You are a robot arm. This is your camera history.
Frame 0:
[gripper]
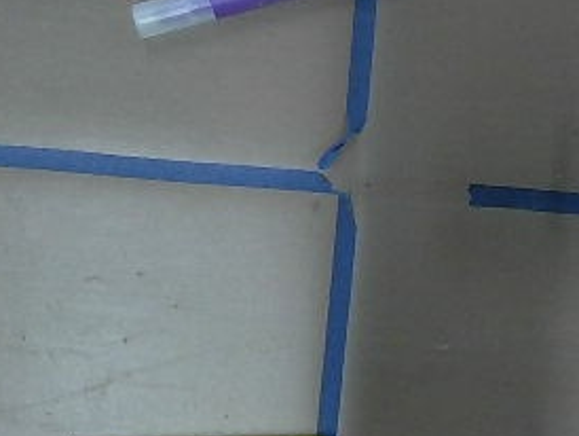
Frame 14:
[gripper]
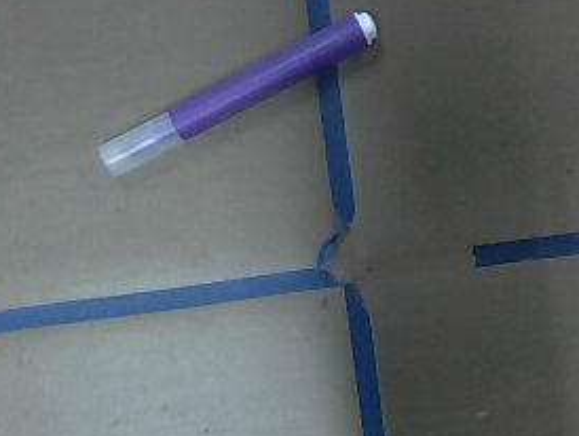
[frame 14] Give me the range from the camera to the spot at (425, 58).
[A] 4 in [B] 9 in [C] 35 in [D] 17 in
[D]
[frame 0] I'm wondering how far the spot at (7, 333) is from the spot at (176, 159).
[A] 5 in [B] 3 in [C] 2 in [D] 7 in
[A]
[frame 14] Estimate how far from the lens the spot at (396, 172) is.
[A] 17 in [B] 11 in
[A]
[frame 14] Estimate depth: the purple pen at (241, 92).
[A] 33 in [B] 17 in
[B]
